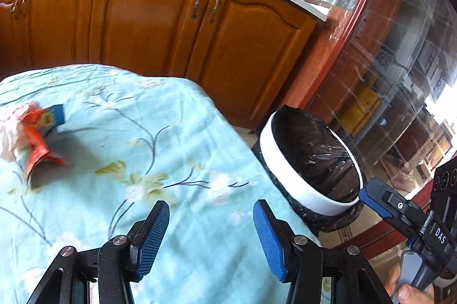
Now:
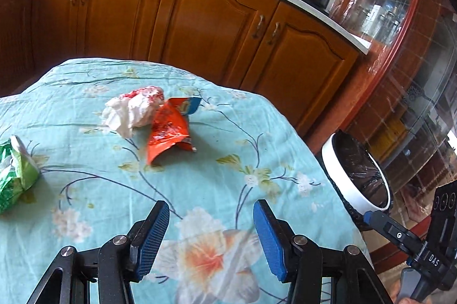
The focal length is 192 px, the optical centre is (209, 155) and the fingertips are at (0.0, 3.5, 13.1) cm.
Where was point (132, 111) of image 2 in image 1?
[9, 134]
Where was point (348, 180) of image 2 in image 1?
[293, 171]
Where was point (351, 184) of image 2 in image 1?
[298, 176]
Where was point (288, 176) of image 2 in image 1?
[194, 179]
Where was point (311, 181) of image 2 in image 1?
[232, 181]
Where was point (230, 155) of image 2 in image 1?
[114, 162]
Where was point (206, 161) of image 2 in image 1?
[82, 175]
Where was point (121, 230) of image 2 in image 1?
[8, 255]
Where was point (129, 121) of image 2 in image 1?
[9, 144]
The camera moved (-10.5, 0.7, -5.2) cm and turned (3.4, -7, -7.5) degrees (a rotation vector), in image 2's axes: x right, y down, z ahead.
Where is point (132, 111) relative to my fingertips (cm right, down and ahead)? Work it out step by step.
Same point in image 1: (9, 134)
Lens distortion: too large to triangulate
Depth ≈ 19.0 cm
Right of the camera ≈ -8.3 cm
Down from the camera ≈ -4.7 cm
From the fingertips = (right, down, depth) − fingertips = (-8.3, -4.7, 19.0) − (0.0, 3.5, 13.1) = (-8.3, -8.2, 5.9) cm
If I closed now, would that point be between the fingertips? no
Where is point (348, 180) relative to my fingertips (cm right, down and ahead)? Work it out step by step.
Same point in image 1: (293, 171)
Lens distortion: too large to triangulate
Depth ≈ 24.8 cm
Right of the camera ≈ 22.6 cm
Down from the camera ≈ 4.1 cm
From the fingertips = (right, down, depth) − fingertips = (22.6, 4.1, 24.8) − (0.0, 3.5, 13.1) = (22.6, 0.6, 11.7) cm
If I closed now, would that point be between the fingertips? no
